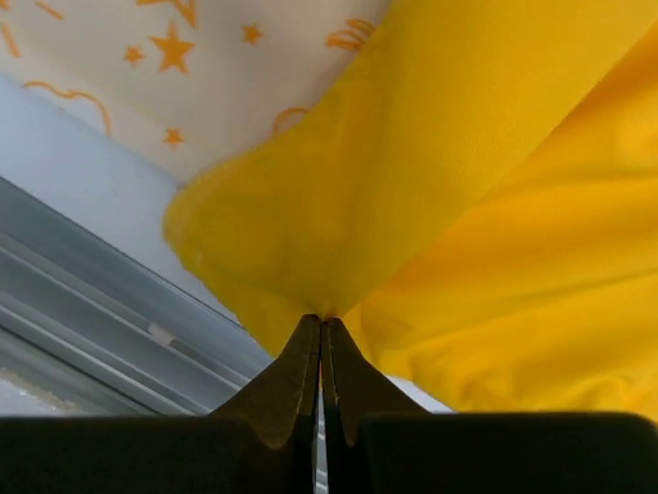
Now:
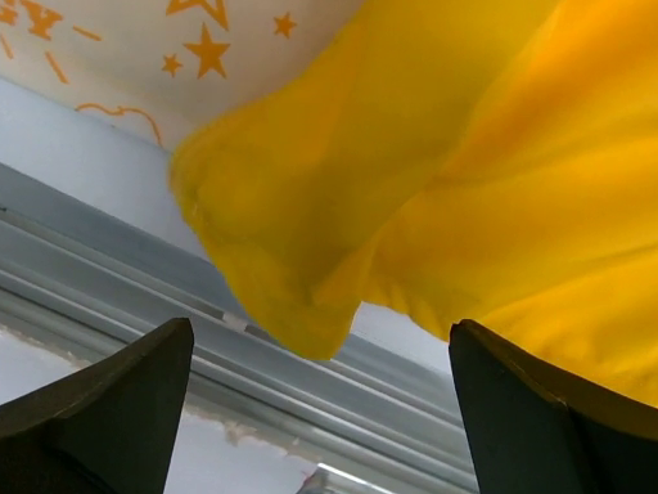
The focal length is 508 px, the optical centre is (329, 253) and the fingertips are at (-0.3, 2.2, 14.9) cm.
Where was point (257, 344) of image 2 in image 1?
[181, 360]
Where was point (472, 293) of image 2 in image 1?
[406, 322]
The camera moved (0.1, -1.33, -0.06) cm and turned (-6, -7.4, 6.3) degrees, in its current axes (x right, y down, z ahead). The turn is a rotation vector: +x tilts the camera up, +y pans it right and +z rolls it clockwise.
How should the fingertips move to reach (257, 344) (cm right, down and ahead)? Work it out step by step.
In image 1: (181, 360)
Lens distortion: small
Corrected for the turn = (181, 360) rotated by (6, 7.4, -6.3) degrees = (261, 315)
Parallax in y = 315 - 344 = -29 px
Pixels from centre = 315 - 253 = 62 px
Depth = (focal length * move down - pixels from centre * move ahead) / parallax = (508 * (-1.33) - 62 * (-0.06)) / (-29) = (-675.64 - (-3.72)) / (-29) = -671.92 / (-29) = 23.2 cm
Right of the camera = (x - centre x) * depth / focal length = (257 - 329) * 23.2 / 508 = -3.3 cm
Down from the camera = (y - centre y) * depth / focal length = (344 - 253) * 23.2 / 508 = 4.2 cm
From the fingertips = (right, down, depth) - fingertips = (-3.3, 4.2, 23.2) - (-0.3, 2.2, 14.9) = (-3.0, 2.0, 8.3) cm
If I closed now, would that point be between the fingertips? no
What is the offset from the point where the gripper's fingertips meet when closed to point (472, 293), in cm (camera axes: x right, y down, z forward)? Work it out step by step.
In image 1: (406, 322)
Lens distortion: small
Corrected for the turn = (406, 322) rotated by (6, 7.4, -6.3) degrees = (478, 257)
Parallax in y = 257 - 293 = -36 px
Pixels from centre = 257 - 253 = 4 px
Depth = (focal length * move down - pixels from centre * move ahead) / parallax = (508 * (-1.33) - 4 * (-0.06)) / (-36) = (-675.64 - (-0.24)) / (-36) = -675.4 / (-36) = 18.8 cm
Right of the camera = (x - centre x) * depth / focal length = (472 - 329) * 18.8 / 508 = 5.3 cm
Down from the camera = (y - centre y) * depth / focal length = (293 - 253) * 18.8 / 508 = 1.5 cm
From the fingertips = (right, down, depth) - fingertips = (5.3, 1.5, 18.8) - (-0.3, 2.2, 14.9) = (5.6, -0.7, 3.9) cm
If I closed now, would that point be between the fingertips? no
